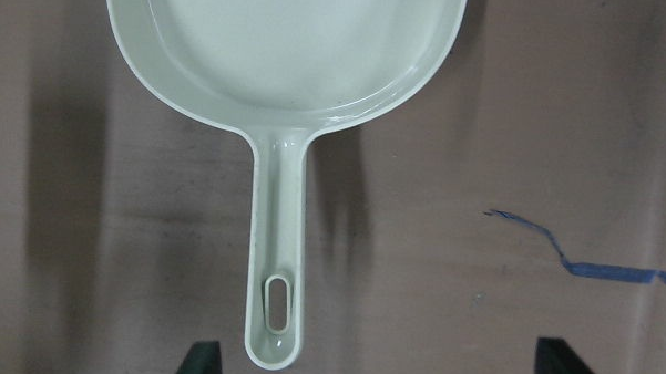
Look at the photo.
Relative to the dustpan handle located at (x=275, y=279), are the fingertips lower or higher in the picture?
lower
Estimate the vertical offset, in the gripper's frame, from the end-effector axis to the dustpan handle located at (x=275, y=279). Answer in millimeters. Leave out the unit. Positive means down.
22
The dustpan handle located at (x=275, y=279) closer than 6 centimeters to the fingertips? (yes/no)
no
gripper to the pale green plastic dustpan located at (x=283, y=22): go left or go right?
left
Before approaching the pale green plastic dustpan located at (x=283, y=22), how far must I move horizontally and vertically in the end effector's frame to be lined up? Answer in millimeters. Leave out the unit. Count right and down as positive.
-50, -133
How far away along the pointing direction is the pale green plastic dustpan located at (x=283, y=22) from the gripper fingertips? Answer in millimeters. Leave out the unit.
206
